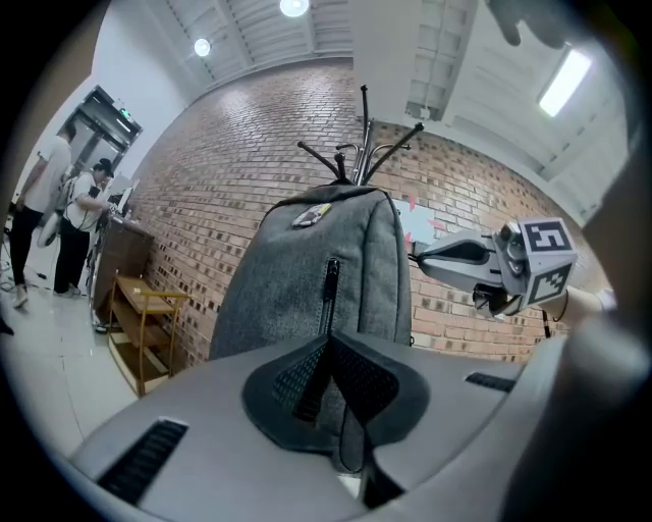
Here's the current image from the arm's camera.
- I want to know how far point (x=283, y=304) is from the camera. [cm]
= 15.6
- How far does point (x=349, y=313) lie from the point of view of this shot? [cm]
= 15.0
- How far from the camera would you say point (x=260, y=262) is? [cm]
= 18.8
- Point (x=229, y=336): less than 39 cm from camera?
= Yes
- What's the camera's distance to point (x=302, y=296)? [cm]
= 15.8
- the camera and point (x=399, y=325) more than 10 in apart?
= No
